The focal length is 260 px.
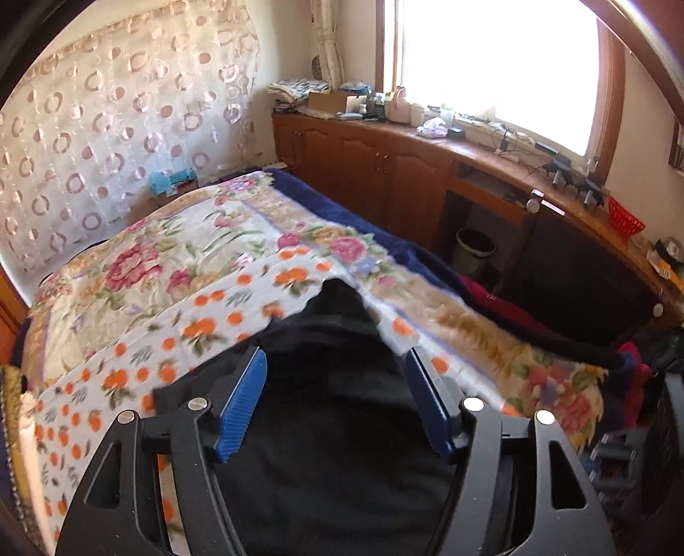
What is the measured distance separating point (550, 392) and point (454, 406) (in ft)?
2.200

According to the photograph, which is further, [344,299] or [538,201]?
[538,201]

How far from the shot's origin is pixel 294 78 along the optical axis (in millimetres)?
1570

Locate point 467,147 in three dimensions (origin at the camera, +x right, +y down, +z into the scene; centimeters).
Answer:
(62.9, -67.0, 102.8)

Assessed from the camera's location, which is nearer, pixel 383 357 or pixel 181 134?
pixel 383 357

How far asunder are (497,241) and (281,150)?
164.5 centimetres

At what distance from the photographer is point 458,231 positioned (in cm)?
131.0

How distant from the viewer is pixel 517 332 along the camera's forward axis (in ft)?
1.885

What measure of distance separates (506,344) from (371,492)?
1.901 ft

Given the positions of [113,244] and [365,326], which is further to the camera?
[113,244]

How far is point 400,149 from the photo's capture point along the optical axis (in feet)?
3.712

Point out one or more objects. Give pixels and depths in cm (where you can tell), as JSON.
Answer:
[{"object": "bright window", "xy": [500, 55]}, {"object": "black garment", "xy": [337, 410], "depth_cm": 20.2}, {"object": "wooden cabinet", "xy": [367, 158], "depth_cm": 130.3}]

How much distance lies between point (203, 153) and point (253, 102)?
51.8cm

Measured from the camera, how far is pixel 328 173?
158.7 cm

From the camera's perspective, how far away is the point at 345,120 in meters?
1.305

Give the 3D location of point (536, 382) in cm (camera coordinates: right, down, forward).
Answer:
(49.5, 23.6, 48.7)

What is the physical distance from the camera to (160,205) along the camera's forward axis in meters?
1.380

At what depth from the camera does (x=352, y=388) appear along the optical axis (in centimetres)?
21.0
